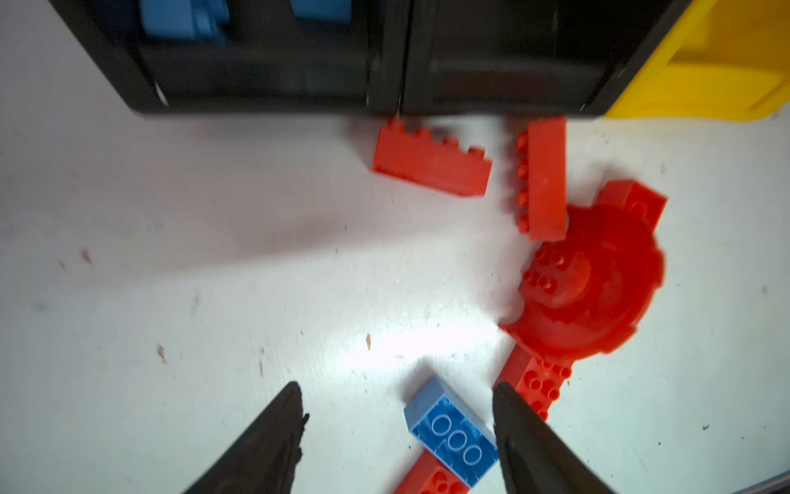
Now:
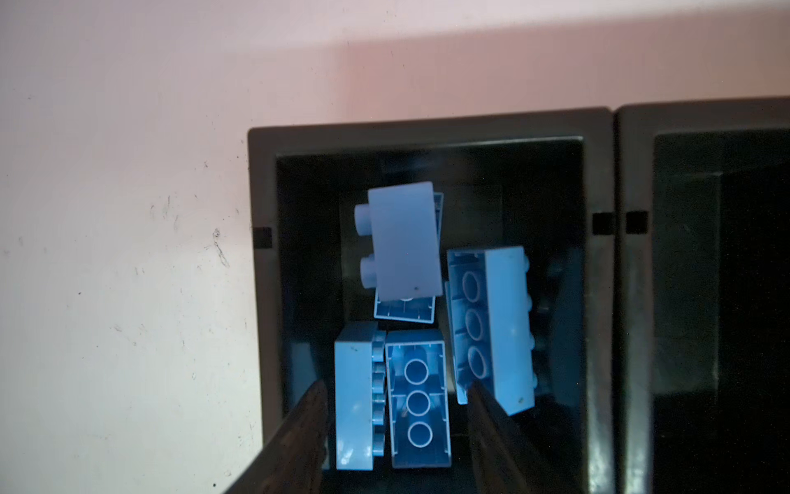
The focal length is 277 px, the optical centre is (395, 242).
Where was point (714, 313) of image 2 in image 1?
out of view
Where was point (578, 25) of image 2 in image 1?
out of view
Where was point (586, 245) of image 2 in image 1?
moved
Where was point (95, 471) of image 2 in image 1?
out of view
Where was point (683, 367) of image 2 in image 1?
[533, 18]
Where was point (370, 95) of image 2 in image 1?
out of view
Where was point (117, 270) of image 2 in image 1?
out of view
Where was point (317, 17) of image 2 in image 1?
out of view
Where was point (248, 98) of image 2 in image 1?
out of view
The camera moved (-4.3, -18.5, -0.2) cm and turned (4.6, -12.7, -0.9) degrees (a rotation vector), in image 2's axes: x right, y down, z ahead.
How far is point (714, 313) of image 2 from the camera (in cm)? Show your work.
Same point in image 1: out of view, so can't triangulate
Estimated depth ≈ 15.9 cm
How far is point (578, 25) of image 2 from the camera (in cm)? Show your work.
Same point in image 1: out of view, so can't triangulate
Estimated depth ≈ 16.0 cm
